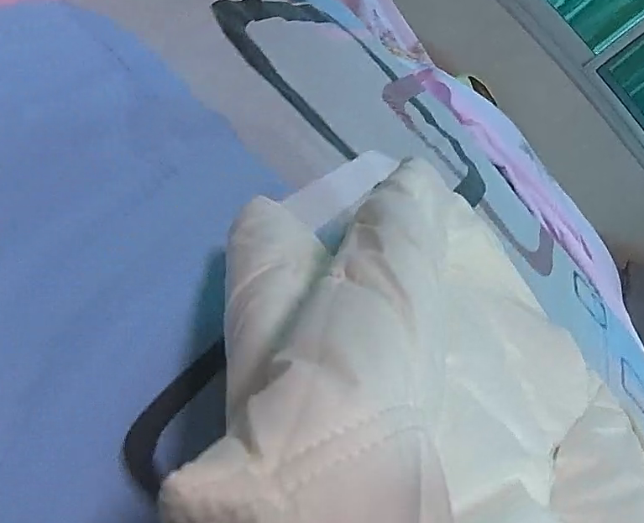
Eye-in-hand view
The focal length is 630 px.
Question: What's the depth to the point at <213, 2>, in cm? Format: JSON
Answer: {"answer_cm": 43.4}

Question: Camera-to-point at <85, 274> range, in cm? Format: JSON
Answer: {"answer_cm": 21.0}

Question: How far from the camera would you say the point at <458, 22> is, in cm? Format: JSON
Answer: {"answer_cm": 183.0}

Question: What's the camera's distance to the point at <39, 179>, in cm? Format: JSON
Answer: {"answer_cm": 22.0}

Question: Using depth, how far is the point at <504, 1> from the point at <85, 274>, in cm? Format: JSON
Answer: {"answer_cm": 187.9}

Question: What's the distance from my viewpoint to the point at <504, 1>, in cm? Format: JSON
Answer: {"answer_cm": 177.7}

